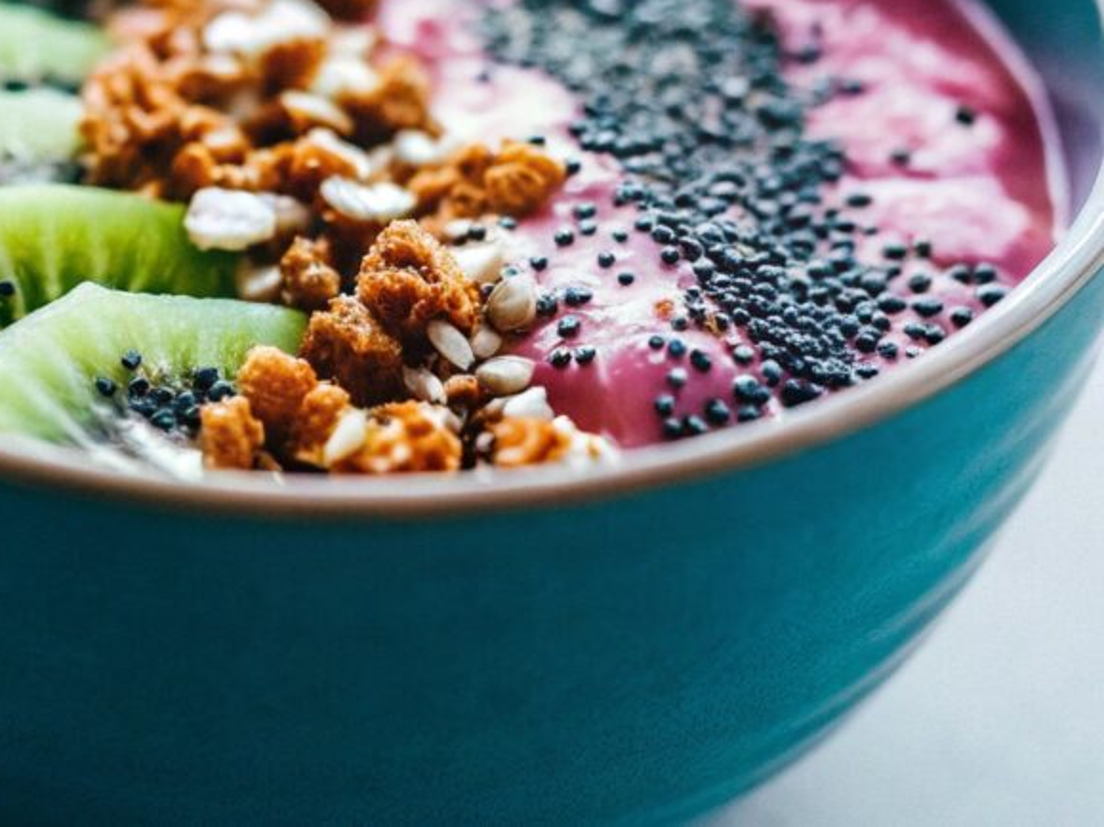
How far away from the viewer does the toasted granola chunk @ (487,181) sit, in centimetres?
It's about 31.4 centimetres away.
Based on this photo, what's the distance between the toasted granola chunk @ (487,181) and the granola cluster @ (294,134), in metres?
approx 0.021 metres
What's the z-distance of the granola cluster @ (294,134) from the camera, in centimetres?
Somewhere near 32.6 centimetres.
